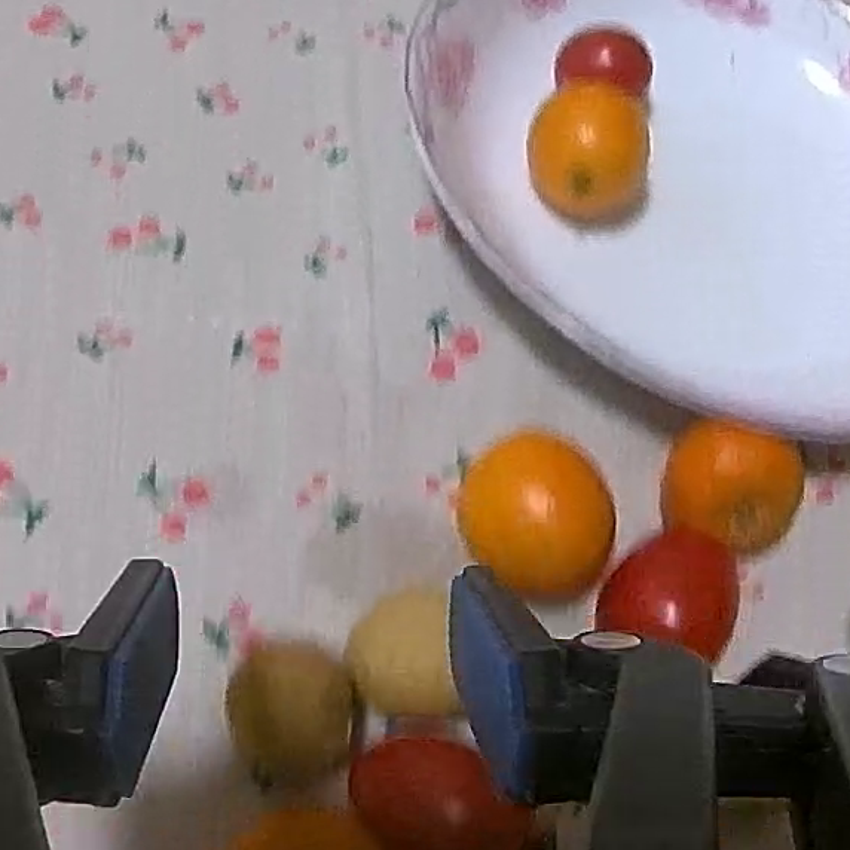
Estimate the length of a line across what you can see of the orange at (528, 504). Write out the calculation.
Actual size ≈ 3.5 cm
Edge pixels: (480, 456), (597, 574)
Size in pixels = √((597 − 480)² + (574 − 456)²) = 166 px
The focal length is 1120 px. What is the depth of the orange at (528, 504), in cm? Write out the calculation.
Depth = focal length × actual size ÷ size in pixels = 1120 × 3.5 ÷ 166 = 23.6 cm
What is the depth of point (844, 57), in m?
0.327
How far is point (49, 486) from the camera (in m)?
0.235
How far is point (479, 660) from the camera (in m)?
0.126
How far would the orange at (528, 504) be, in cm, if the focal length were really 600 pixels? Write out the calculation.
Depth = focal length × actual size ÷ size in pixels = 600 × 3.5 ÷ 166 = 12.7 cm
